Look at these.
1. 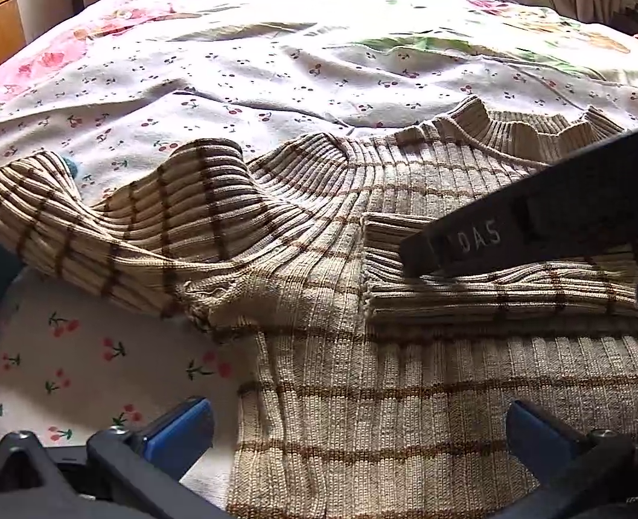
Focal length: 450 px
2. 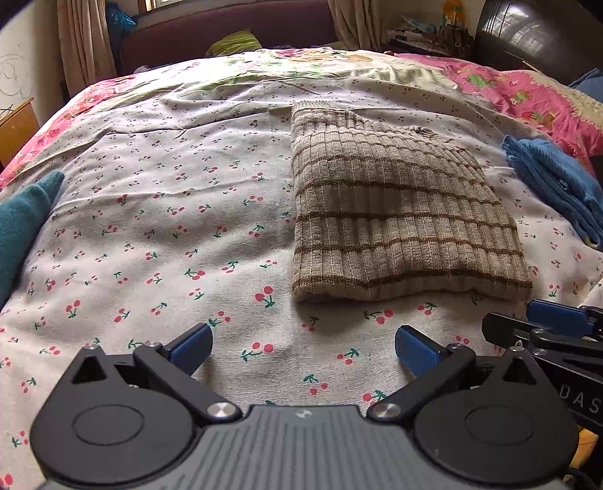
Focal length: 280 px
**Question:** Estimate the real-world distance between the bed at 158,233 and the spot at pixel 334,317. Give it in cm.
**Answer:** 18.1 cm or so.

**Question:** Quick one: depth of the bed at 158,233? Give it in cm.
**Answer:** Estimated at 24.0 cm.

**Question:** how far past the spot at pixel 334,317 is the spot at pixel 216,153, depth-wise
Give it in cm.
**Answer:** Something like 14.9 cm.

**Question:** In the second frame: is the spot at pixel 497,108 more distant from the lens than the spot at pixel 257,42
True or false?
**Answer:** false

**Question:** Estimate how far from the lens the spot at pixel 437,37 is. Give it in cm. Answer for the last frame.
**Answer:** Roughly 110.5 cm.

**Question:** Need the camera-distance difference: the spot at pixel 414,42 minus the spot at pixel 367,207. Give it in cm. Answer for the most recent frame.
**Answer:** Depth difference is 101.4 cm.

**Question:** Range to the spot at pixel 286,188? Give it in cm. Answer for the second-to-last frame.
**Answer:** Maybe 27.3 cm.

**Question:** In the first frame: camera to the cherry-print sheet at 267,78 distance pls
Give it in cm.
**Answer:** Approximately 41.4 cm.

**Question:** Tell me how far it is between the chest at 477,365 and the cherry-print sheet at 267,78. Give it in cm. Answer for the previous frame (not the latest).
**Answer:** approx 34.8 cm

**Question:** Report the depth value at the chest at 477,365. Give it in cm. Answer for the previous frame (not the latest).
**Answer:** The camera is 17.3 cm from the chest at 477,365.

